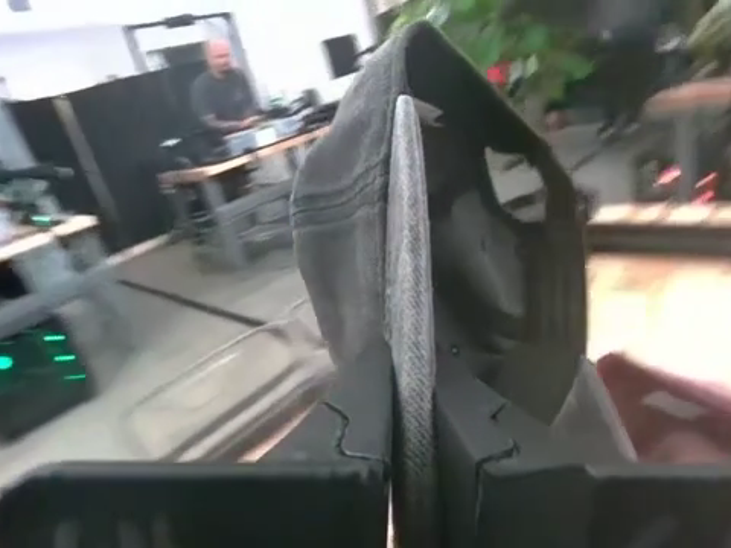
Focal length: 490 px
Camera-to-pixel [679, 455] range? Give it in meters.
0.31

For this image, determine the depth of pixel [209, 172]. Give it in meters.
3.28

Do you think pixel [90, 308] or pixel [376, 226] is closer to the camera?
pixel [376, 226]

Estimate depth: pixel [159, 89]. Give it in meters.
3.80

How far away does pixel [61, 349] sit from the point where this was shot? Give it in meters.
2.43

